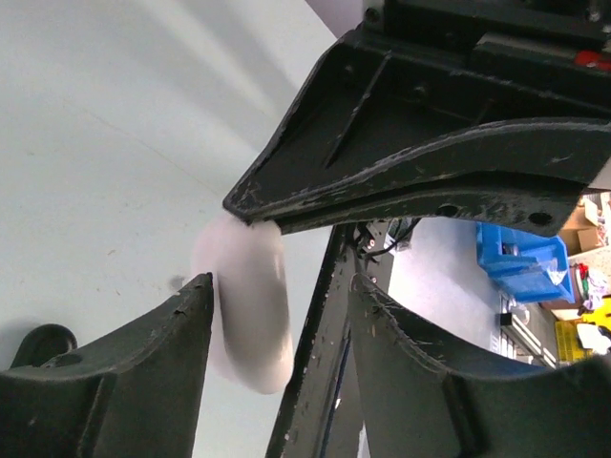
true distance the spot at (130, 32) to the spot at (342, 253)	38.1cm
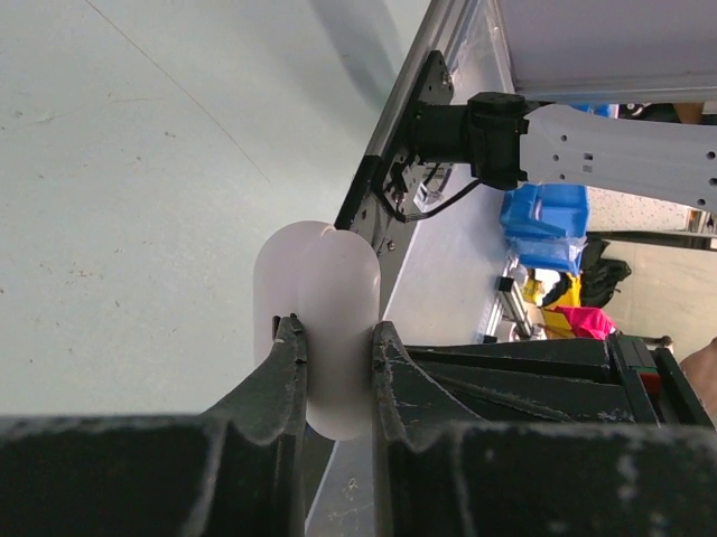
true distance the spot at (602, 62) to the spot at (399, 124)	42.9cm
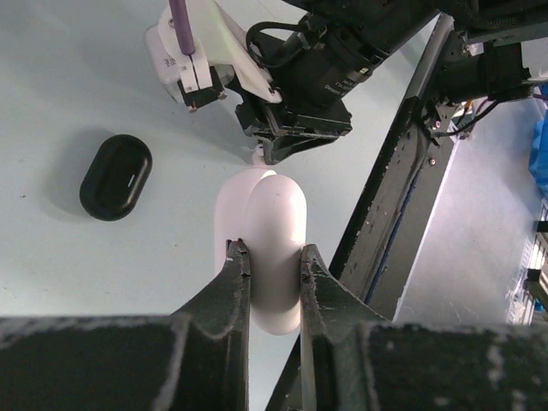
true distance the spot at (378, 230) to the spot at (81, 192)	34.7cm
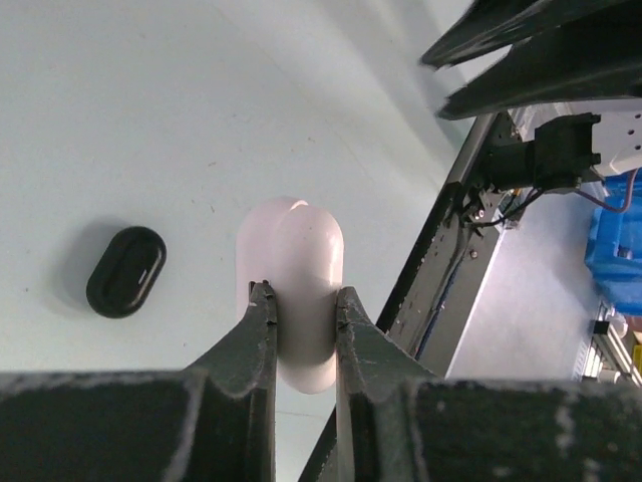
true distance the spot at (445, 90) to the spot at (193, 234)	40.3cm
